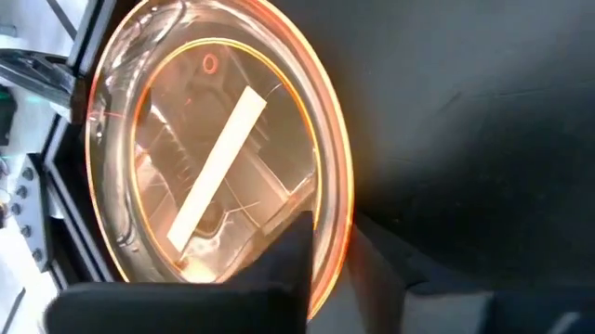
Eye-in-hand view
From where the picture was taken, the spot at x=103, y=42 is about 14.9 centimetres away.
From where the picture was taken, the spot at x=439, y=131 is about 8.8 centimetres away.
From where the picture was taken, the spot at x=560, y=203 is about 7.6 centimetres away.
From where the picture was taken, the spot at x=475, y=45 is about 8.0 centimetres away.
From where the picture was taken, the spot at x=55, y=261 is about 20.0 centimetres away.
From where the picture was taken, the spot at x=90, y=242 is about 17.1 centimetres away.
